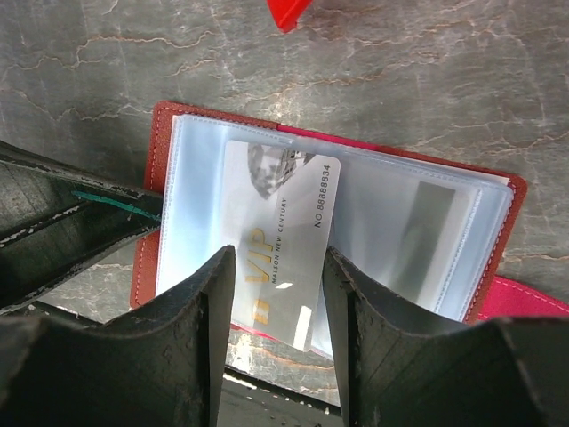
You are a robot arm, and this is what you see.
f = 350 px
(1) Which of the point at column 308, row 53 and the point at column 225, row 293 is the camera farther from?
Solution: point at column 308, row 53
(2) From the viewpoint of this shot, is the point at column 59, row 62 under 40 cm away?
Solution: yes
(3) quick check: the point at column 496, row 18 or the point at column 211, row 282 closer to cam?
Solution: point at column 211, row 282
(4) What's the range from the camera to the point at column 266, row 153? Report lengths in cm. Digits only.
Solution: 14.7
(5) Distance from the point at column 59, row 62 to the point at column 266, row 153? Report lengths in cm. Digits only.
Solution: 12.0
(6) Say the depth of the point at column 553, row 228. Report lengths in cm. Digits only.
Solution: 13.6
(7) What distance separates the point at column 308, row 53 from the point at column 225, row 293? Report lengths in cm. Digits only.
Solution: 10.1
